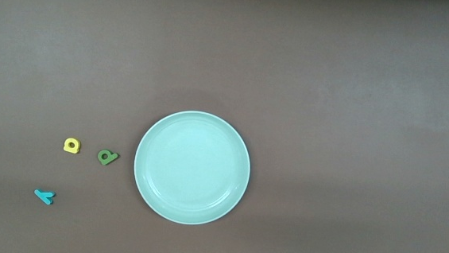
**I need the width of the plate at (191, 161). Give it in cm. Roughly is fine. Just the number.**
20

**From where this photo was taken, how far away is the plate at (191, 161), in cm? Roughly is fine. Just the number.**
55

